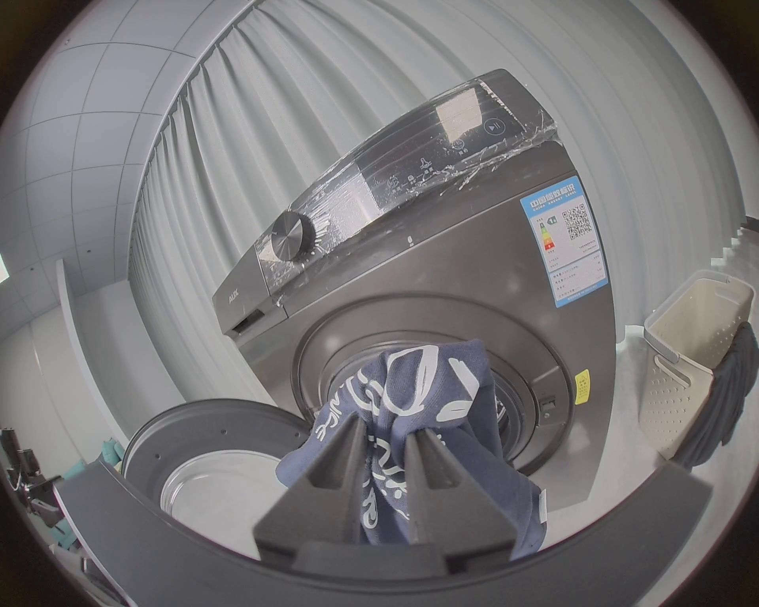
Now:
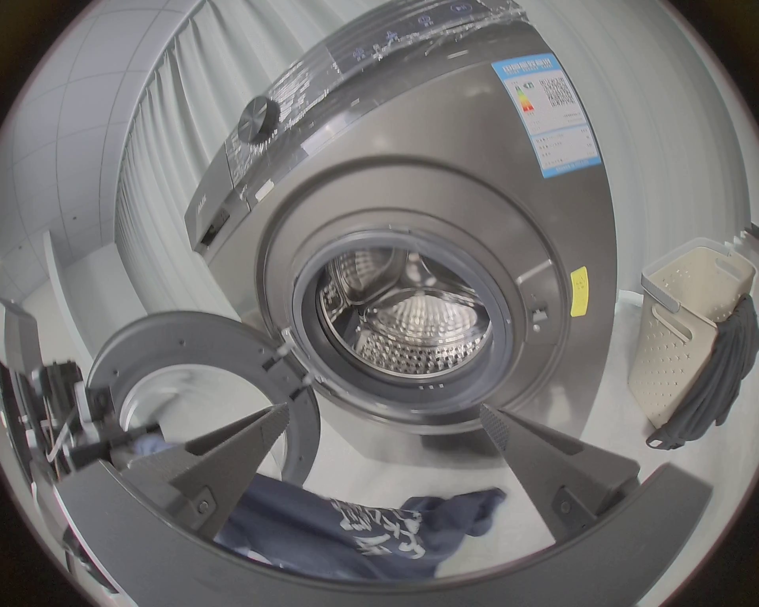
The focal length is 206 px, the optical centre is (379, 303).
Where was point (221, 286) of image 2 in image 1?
[252, 368]
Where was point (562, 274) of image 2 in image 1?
[568, 375]
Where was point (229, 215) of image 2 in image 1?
[264, 314]
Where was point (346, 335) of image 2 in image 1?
hidden
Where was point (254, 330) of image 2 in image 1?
[289, 414]
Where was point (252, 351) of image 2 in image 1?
[289, 436]
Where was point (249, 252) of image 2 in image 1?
[285, 349]
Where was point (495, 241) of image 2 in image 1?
[511, 356]
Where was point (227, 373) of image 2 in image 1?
[265, 455]
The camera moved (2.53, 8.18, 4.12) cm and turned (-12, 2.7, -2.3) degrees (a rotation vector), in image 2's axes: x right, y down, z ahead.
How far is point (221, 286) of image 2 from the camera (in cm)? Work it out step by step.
Match in image 1: (252, 368)
Lens distortion: too large to triangulate
Depth ~ 35.0 cm
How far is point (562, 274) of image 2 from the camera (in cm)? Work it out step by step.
Match in image 1: (568, 375)
Lens distortion: too large to triangulate
Depth ~ 16.3 cm
